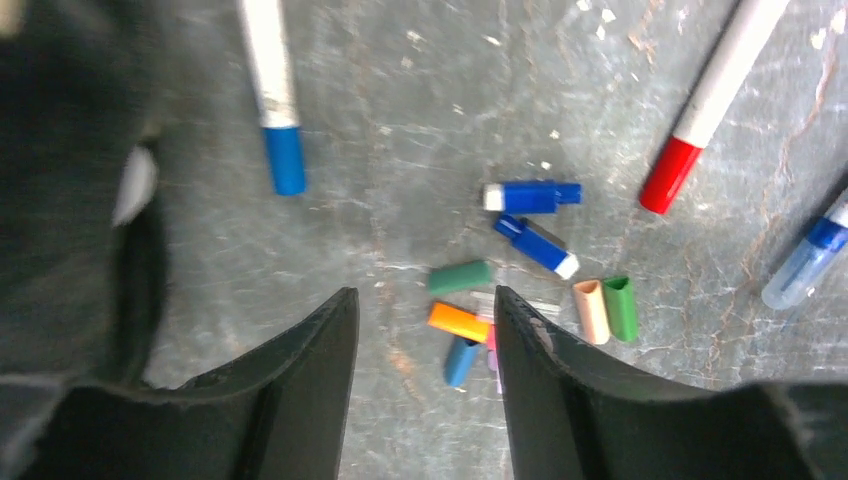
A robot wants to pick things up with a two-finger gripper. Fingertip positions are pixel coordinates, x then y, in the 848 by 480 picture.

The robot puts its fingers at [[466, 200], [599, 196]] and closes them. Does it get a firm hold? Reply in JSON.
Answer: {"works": true}

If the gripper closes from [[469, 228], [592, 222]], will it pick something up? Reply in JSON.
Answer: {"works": true}

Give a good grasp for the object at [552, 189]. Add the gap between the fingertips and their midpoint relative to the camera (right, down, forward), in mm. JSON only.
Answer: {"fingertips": [[524, 146], [531, 290]], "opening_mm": 71, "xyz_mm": [45, -8, 197]}

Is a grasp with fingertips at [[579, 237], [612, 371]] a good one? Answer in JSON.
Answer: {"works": false, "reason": "blocked"}

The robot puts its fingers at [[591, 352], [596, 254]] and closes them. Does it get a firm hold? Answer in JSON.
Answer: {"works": true}

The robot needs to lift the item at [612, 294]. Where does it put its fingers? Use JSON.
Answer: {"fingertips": [[546, 311], [665, 300]]}

